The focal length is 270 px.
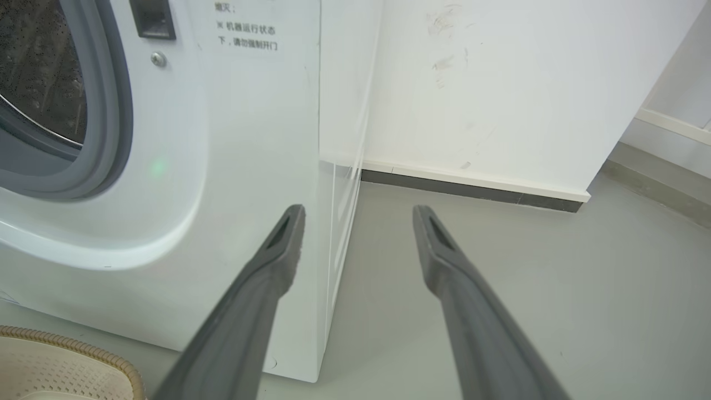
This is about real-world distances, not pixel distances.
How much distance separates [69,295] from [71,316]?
96mm

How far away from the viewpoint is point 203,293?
0.944ft

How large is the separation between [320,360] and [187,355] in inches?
15.64

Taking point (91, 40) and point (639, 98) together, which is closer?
point (91, 40)

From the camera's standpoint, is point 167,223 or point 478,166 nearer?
point 167,223

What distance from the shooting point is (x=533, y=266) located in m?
0.655

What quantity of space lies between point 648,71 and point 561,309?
583 millimetres

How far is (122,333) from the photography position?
0.418m

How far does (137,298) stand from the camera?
32.1 centimetres

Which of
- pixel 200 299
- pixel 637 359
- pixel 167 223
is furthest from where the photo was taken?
pixel 637 359

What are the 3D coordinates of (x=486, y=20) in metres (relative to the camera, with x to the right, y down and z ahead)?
(0.296, -0.392, 0.595)

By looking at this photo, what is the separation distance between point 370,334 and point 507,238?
1.526 feet

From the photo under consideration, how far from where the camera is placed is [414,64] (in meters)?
0.672

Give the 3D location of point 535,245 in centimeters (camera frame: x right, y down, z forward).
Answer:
(48.2, 12.7, 71.4)

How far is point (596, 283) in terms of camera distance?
0.626 meters

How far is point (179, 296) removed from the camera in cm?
30.0

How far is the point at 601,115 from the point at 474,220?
0.404 metres

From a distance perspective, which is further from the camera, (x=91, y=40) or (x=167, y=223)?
(x=167, y=223)

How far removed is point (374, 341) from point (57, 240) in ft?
1.568

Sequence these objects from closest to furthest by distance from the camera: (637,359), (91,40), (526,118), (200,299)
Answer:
(91,40) < (200,299) < (637,359) < (526,118)

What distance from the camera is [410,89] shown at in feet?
2.317

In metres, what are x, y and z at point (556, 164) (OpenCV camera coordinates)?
(0.565, -0.093, 0.750)

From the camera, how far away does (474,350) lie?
0.062 meters
